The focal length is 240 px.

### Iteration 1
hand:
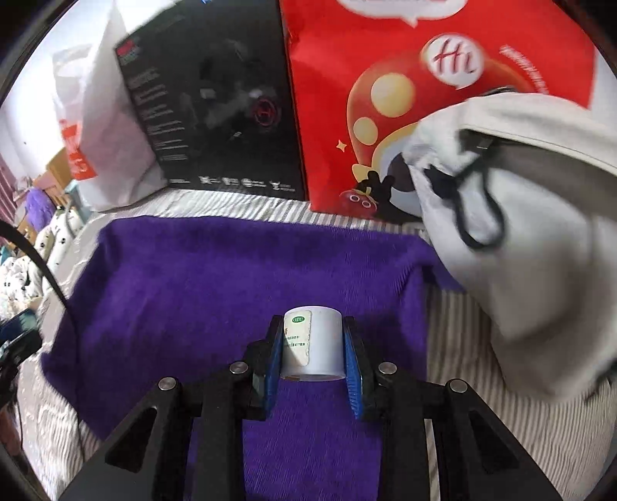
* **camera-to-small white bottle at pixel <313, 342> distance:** 95 millimetres
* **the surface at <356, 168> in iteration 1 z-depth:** 165 millimetres
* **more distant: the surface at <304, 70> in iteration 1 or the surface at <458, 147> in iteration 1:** the surface at <304, 70> in iteration 1

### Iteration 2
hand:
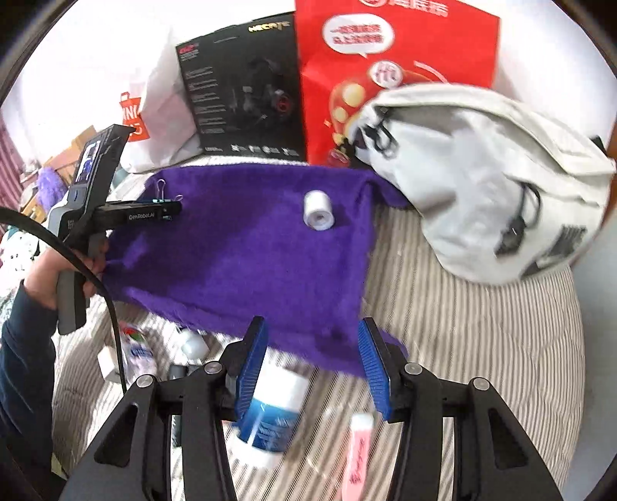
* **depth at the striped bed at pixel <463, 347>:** 175 millimetres
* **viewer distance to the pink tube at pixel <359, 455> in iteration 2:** 126 millimetres

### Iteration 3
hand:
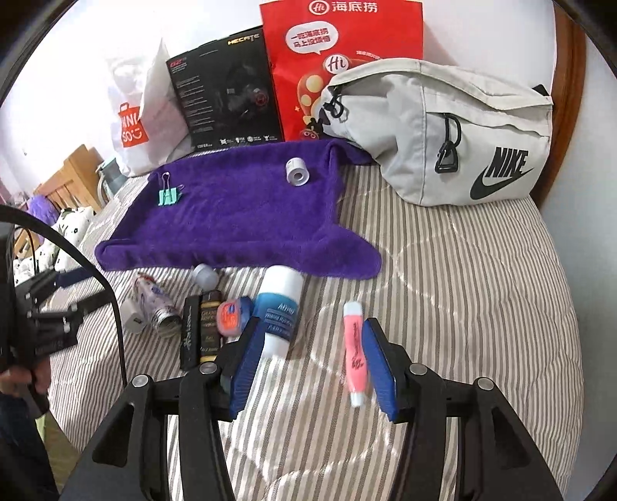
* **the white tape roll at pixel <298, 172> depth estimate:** 298 millimetres
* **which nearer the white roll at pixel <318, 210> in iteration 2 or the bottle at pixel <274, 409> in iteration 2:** the bottle
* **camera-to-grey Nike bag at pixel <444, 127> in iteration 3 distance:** 188 millimetres
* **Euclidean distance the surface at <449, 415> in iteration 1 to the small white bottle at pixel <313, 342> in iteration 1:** 61 millimetres
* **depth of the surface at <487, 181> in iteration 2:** 132 millimetres
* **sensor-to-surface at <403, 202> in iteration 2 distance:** 264 millimetres
